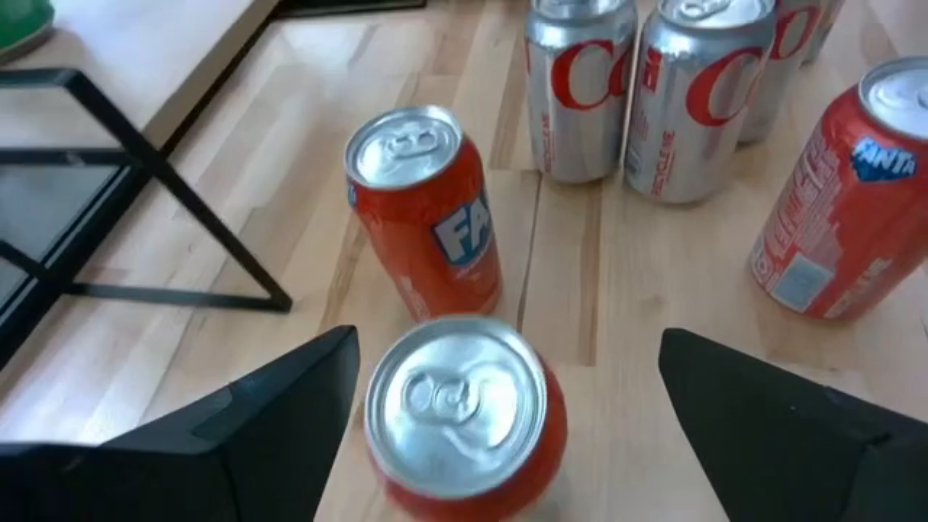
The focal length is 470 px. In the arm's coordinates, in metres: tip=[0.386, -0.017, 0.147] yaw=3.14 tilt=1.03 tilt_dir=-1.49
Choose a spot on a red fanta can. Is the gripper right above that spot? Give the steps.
Red fanta can: pixel (457, 413)
Where the gripper would land: (520, 402)
Offset right in the picture ≈ -0.018 m
Offset up in the picture ≈ -0.002 m
Picture right, in the arm's axes = (cos(yaw), sin(yaw)) = (cos(3.14), sin(3.14)) = (-1.000, 0.002)
Picture up, in the arm's axes = (-sin(yaw), cos(yaw)) = (-0.002, -1.000)
Move = offset right × picture right + offset up × picture up = -0.018 × (-1.000, 0.002) + (-0.002) × (-0.002, -1.000) = (0.018, 0.002) m
Goal = tip + move = (0.386, -0.017) + (0.018, 0.002) = (0.404, -0.015) m
Length of the move = √(0.018² + 0.002²) = 0.018 m
Lined up (within 0.02 m)? 0.018 < 0.02, so yes
